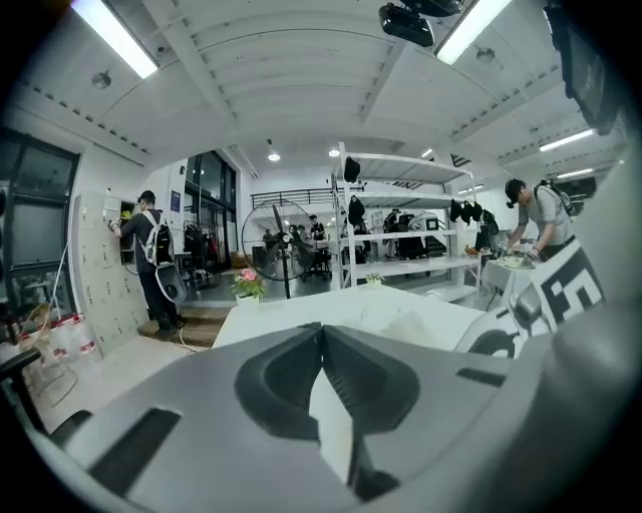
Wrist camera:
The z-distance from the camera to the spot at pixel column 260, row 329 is 1.3 feet.
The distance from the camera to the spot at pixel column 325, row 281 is 9.1 feet.
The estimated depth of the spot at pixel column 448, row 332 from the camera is 0.9 feet.
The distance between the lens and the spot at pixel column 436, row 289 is 6.4 feet.
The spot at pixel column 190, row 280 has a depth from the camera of 9.2 feet.
